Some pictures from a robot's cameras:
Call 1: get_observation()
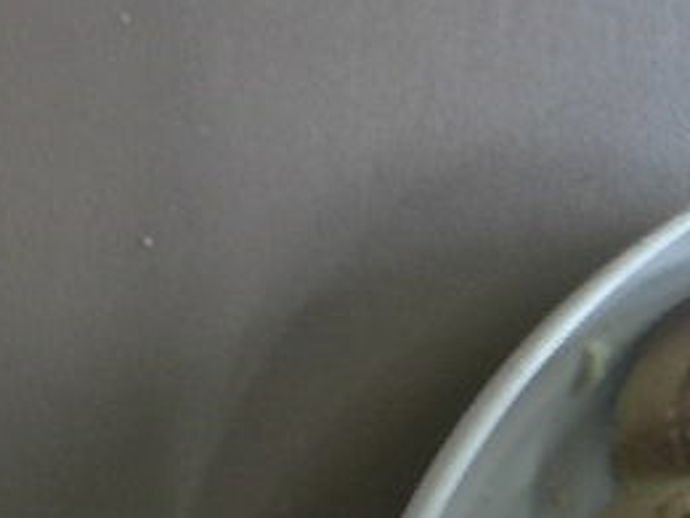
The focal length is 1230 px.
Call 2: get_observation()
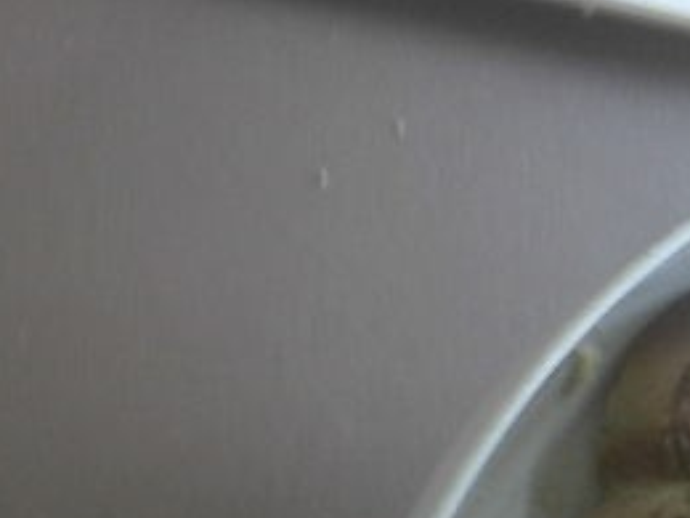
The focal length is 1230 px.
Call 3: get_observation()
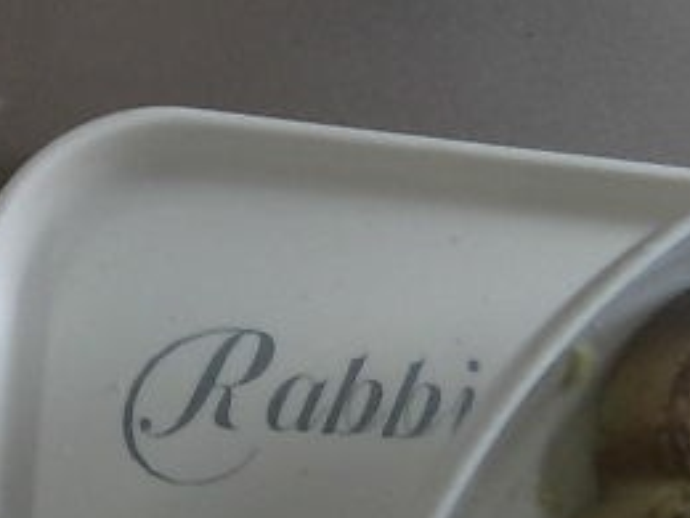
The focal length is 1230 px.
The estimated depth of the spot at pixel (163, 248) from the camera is twenty-two centimetres.
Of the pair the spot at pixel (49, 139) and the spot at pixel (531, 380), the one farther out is the spot at pixel (49, 139).
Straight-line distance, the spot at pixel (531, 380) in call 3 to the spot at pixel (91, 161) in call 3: eight centimetres.
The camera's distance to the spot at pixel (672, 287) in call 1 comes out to eighteen centimetres.
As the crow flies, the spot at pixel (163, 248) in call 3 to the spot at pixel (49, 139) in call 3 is three centimetres.
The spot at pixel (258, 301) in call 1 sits seventeen centimetres from the camera.
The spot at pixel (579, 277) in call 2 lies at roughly twenty-seven centimetres from the camera.
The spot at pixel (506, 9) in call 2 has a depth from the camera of twenty-seven centimetres.
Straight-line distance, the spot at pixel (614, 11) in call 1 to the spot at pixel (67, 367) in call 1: ten centimetres.
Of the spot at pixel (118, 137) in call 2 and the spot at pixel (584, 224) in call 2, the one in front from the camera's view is the spot at pixel (118, 137) in call 2.
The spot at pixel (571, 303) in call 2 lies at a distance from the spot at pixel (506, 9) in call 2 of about six centimetres.
